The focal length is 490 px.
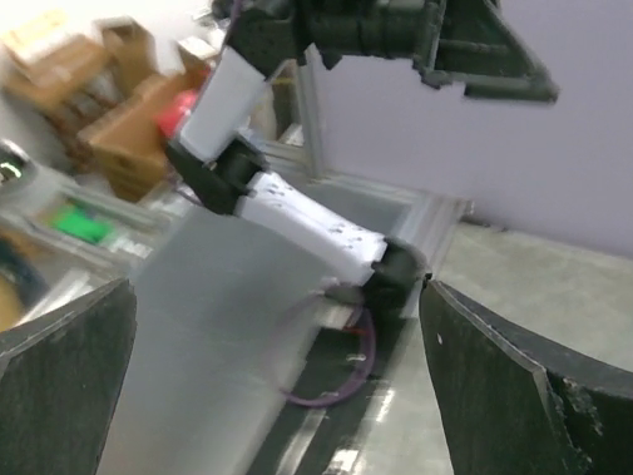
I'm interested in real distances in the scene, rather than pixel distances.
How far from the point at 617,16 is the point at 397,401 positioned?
560 millimetres

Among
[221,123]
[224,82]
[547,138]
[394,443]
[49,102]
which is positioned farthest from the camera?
[49,102]

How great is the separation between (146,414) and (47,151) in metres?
2.00

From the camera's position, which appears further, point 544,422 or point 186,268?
point 186,268

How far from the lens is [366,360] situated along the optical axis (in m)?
0.71

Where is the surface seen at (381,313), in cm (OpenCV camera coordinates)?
(9.1, 10.8, 70.2)

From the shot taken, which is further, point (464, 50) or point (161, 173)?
point (161, 173)

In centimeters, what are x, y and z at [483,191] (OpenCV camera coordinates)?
(29.5, -8.2, 88.3)

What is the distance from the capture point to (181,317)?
79.6 cm

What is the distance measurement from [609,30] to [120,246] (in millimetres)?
844

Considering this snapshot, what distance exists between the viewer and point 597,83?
0.67 meters

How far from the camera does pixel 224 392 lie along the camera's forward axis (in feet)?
2.29

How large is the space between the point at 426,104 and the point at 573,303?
0.38 m

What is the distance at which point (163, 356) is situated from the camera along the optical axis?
74.9 cm

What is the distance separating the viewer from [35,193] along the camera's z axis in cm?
98.5

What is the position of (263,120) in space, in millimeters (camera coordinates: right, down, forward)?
(-123, -271, 1138)

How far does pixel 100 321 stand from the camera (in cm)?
11.9

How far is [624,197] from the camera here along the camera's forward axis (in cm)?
76.7

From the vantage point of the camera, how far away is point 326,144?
97.7 cm

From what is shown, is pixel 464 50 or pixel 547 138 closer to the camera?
pixel 464 50

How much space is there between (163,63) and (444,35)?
2.59m

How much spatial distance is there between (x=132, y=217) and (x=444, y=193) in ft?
1.98

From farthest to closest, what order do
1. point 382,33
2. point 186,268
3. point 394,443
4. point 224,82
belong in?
point 186,268
point 394,443
point 224,82
point 382,33
